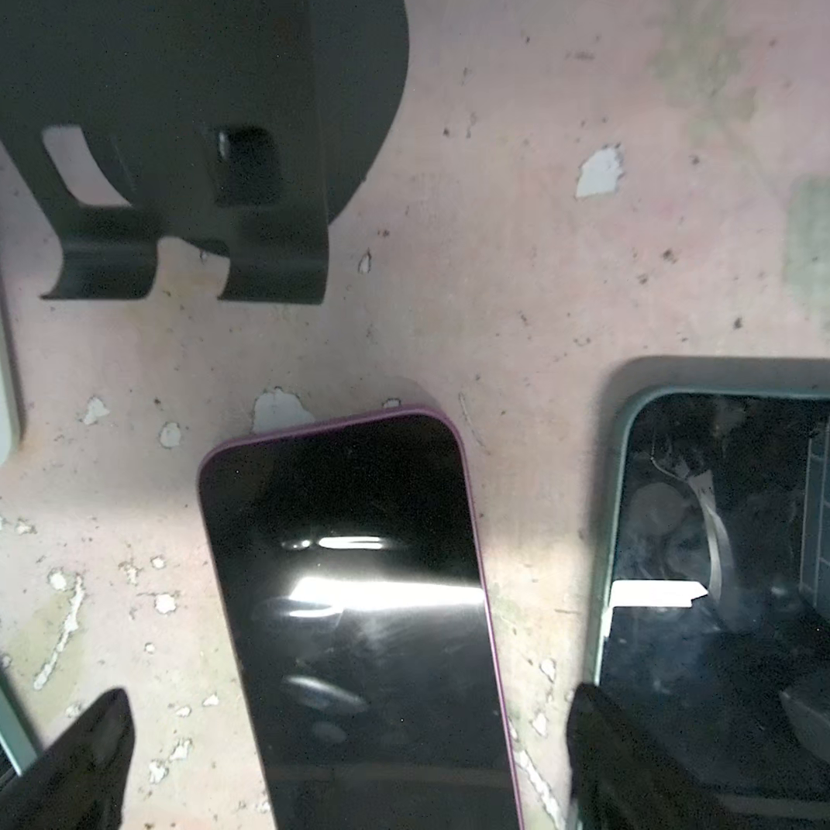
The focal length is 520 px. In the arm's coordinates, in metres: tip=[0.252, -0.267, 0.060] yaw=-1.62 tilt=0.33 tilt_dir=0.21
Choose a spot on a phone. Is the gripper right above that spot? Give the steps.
Phone: pixel (355, 608)
Where the gripper would land: (356, 575)
Gap right in the picture ≈ -0.001 m
Gap up in the picture ≈ -0.010 m
Picture right, in the arm's axes = (cos(yaw), sin(yaw)) = (cos(-1.62), sin(-1.62)) = (-0.049, -0.999)
Picture up, in the arm's axes = (-sin(yaw), cos(yaw)) = (0.999, -0.049)
Move = gap right × picture right + gap up × picture up = -0.001 × (-0.049, -0.999) + (-0.010) × (0.999, -0.049) = (-0.010, 0.001) m
Target = tip + move = (0.252, -0.267) + (-0.010, 0.001) = (0.242, -0.266) m
Length of the move = √((-0.010)² + 0.001²) = 0.010 m
Lined up (within 0.02 m)? 0.010 < 0.02, so yes
